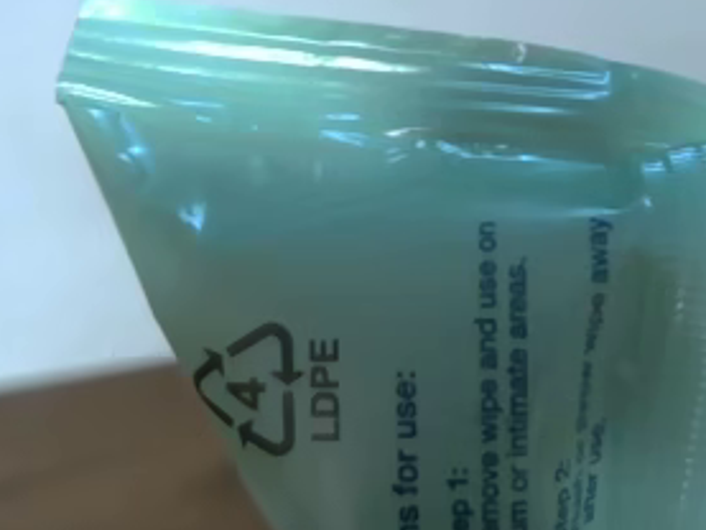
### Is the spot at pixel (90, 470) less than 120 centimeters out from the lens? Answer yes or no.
yes

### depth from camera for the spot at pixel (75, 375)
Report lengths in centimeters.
61.4 centimeters

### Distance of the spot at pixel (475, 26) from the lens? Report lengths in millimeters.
424 millimeters

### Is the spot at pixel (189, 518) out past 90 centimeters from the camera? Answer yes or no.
no

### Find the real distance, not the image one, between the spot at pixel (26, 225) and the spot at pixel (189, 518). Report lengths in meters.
0.195 meters

